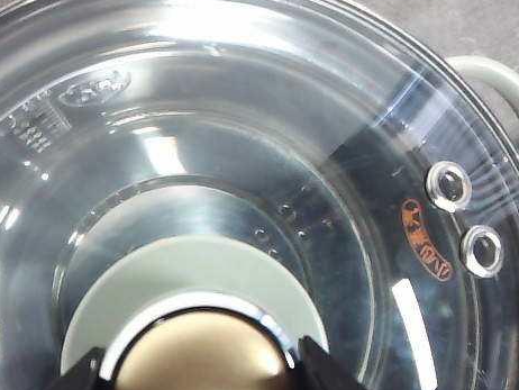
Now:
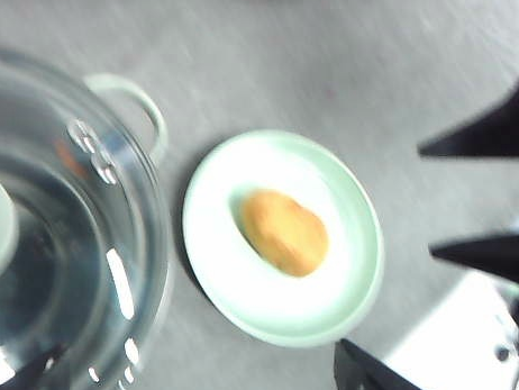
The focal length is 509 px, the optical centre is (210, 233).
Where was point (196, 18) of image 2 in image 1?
out of view
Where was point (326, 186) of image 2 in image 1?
out of view
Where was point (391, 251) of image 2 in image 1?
out of view
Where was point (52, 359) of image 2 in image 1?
on the gripper
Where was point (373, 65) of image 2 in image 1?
out of view
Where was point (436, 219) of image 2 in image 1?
out of view
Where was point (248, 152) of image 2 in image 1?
out of view
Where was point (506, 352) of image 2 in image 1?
out of view
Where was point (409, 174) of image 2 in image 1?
out of view
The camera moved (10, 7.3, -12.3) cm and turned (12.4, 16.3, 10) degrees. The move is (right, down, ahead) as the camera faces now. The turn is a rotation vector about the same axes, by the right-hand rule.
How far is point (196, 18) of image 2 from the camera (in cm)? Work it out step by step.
Match in image 1: out of view, so can't triangulate
Depth by eye ≈ 53.9 cm
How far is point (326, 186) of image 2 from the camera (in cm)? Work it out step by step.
Match in image 1: out of view, so can't triangulate
Depth by eye ≈ 52.7 cm
